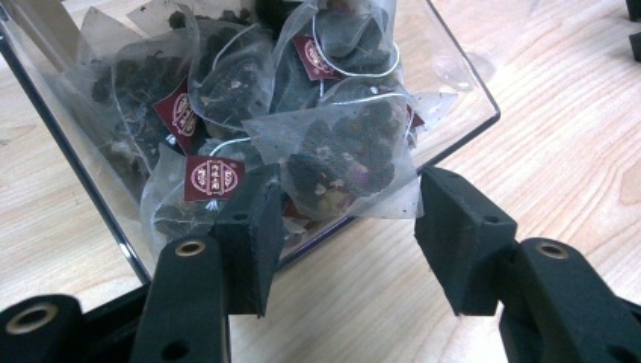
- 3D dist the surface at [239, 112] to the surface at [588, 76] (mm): 282
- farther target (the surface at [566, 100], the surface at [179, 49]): surface at [566, 100]
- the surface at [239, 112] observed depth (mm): 100
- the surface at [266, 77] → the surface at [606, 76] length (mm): 280
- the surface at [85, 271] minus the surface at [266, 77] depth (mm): 61
